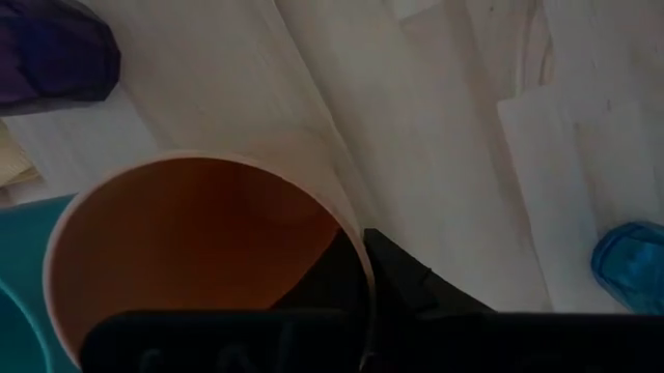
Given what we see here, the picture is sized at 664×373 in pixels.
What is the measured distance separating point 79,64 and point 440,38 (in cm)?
21.8

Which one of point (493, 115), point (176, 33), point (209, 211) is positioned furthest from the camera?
point (493, 115)

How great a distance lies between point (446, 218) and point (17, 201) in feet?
1.113

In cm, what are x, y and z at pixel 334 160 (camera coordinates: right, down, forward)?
(0.0, -1.9, 21.8)

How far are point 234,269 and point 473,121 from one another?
0.642ft

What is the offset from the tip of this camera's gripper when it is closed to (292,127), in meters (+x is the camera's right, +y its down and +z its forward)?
(-0.037, -0.058, 0.102)

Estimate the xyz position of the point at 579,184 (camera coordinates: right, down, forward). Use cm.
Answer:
(18.5, -0.4, 25.1)

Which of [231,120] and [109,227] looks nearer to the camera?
[109,227]

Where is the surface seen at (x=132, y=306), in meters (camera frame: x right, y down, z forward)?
(-0.057, 0.033, 0.094)

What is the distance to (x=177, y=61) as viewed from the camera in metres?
0.205

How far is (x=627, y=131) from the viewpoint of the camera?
0.790 feet

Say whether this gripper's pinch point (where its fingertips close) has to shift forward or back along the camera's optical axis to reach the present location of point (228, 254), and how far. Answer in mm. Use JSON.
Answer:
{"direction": "forward", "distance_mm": 32}

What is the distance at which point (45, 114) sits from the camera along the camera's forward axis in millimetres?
217

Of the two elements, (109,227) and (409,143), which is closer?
(109,227)

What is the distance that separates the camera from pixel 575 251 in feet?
0.868

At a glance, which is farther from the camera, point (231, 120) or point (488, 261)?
point (488, 261)

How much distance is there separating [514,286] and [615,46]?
189 mm

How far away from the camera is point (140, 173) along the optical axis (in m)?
0.079

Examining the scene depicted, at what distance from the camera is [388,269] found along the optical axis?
0.247 ft

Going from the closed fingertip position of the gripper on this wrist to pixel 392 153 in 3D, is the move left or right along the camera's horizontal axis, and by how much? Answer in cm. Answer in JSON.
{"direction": "right", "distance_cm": 3.3}

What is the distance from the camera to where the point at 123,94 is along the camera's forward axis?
211mm

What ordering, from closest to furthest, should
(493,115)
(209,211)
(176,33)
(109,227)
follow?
(109,227) → (209,211) → (176,33) → (493,115)

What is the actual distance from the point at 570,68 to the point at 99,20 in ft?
1.005

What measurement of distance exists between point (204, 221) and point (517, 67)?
0.227 m

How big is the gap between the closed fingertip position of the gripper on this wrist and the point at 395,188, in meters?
0.153

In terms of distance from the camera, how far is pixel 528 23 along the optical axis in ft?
0.743

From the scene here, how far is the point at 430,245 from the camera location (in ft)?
0.875
